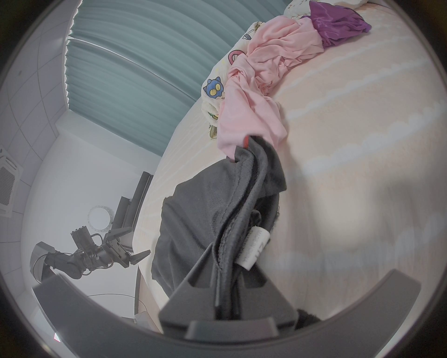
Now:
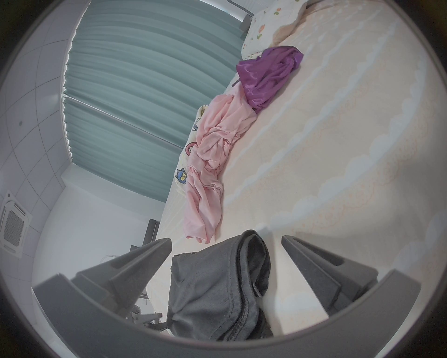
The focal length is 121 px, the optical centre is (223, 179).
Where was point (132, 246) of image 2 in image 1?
[122, 198]
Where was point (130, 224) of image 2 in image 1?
[122, 175]
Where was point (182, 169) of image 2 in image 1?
[217, 78]
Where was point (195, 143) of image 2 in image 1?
[243, 52]
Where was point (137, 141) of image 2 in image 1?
[142, 85]
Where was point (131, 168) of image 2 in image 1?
[131, 115]
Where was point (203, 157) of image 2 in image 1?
[255, 65]
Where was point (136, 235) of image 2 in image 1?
[128, 187]
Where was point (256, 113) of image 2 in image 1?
[324, 47]
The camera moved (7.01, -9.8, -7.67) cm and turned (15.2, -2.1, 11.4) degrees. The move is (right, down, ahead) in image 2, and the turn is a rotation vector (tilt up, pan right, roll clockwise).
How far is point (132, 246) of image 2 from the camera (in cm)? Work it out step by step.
Same point in image 1: (122, 198)
Lens distortion: too large to triangulate
Depth by eye ≈ 174.2 cm
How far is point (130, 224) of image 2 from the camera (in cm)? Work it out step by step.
Same point in image 1: (122, 175)
Lens distortion: too large to triangulate
Depth by eye ≈ 206.8 cm
